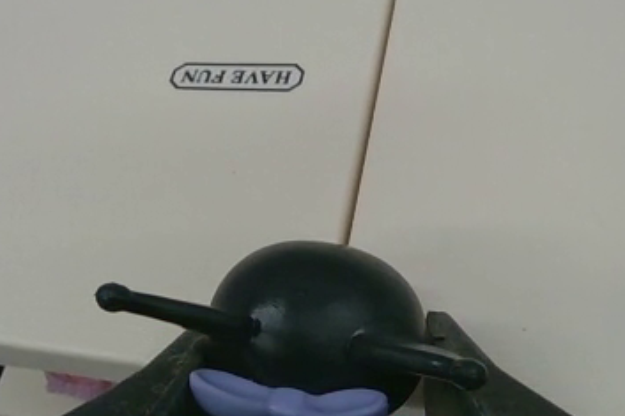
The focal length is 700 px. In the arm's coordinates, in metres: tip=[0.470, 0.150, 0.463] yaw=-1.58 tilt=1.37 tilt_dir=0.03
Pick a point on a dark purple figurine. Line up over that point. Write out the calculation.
Dark purple figurine: pixel (314, 353)
Where the gripper would land: (328, 325)
Error right in the image ≈ 0.004 m
Error up in the image ≈ -0.016 m
Image right, in the arm's axes = (cos(yaw), sin(yaw)) = (cos(-1.58), sin(-1.58)) = (-0.009, -1.000)
Image up, in the arm's axes = (-sin(yaw), cos(yaw)) = (1.000, -0.009)
Move = error right × image right + error up × image up = 0.004 × (-0.009, -1.000) + (-0.016) × (1.000, -0.009) = (-0.016, -0.004) m
Target = tip + move = (0.470, 0.150) + (-0.016, -0.004) = (0.454, 0.146) m
Distance to move = √((-0.016)² + (-0.004)²) = 0.016 m
Already lined up (within 0.02 m)? 0.016 < 0.02, so yes
